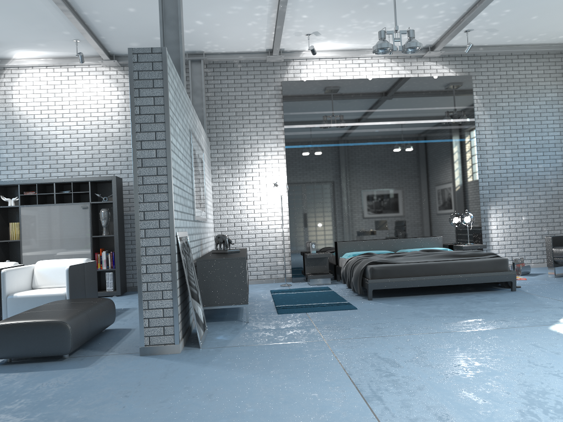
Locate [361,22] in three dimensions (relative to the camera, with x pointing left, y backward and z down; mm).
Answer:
(-1209, -7370, -2855)

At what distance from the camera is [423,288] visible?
686 cm

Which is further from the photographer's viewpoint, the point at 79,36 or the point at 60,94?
the point at 60,94

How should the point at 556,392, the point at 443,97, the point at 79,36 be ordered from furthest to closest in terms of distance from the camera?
the point at 443,97 > the point at 79,36 > the point at 556,392

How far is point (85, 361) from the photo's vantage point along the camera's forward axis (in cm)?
381

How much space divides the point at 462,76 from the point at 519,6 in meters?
1.69

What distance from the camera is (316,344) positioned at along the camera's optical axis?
3.99 metres

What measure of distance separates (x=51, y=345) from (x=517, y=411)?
329 cm

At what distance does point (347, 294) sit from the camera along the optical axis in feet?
22.0

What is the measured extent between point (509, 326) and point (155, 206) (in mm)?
3216

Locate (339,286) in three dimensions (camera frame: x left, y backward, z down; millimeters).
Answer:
(-909, -7638, 1176)

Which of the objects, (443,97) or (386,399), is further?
(443,97)

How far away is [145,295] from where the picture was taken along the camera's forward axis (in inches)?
155

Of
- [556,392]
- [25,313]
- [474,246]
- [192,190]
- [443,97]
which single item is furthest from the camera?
[443,97]

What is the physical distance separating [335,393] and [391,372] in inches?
20.2

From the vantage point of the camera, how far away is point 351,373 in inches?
125

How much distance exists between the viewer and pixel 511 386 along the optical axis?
279 centimetres

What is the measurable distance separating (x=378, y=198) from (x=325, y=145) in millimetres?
1301

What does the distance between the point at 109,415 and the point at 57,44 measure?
670cm

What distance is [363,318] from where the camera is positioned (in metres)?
4.94

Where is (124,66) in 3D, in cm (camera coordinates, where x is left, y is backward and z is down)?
(272, -845, -250)

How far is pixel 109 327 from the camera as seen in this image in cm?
519

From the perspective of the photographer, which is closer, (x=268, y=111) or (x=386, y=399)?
(x=386, y=399)
